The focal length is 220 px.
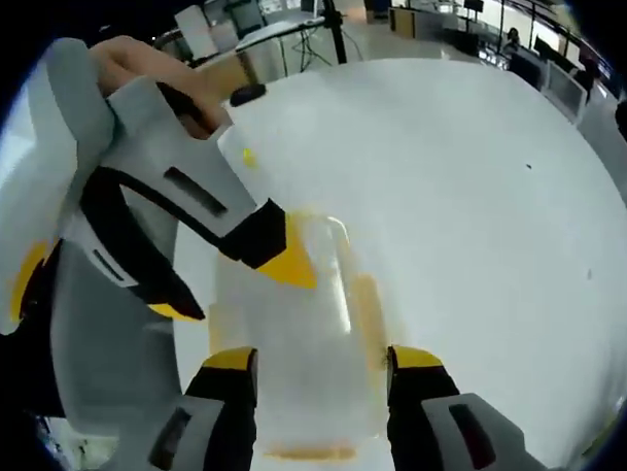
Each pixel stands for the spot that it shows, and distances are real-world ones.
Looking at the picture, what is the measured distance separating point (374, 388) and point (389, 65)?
69.5 centimetres

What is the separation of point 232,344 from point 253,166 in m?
0.256

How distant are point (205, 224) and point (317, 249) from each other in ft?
0.548

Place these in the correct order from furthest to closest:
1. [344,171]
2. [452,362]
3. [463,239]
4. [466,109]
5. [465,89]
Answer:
[465,89], [466,109], [344,171], [463,239], [452,362]

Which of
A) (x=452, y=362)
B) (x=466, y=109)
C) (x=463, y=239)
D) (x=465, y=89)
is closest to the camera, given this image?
(x=452, y=362)

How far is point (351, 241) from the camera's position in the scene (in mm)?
230

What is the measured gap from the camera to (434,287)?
18.8 cm

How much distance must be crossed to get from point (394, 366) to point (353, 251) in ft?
0.502

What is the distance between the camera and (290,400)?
0.547 feet

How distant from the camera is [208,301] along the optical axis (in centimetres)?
23.5

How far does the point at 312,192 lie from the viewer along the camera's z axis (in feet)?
0.893

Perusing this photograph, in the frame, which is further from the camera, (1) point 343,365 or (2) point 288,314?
(2) point 288,314

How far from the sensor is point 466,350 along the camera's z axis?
0.150m

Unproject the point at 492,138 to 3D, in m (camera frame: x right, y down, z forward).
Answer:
(0.313, -0.178, 0.259)

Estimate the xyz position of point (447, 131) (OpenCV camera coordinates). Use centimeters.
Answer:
(21.9, -17.6, 28.2)

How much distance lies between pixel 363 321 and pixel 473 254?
0.462 feet

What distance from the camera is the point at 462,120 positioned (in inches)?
11.43

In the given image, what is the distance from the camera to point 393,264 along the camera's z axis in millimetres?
208

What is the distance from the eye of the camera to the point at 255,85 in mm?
463

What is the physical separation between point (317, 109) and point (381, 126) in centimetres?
13.2

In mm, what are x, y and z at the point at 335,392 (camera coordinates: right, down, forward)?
(19, 145, 164)

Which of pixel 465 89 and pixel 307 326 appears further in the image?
pixel 465 89

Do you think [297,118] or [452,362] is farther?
[297,118]
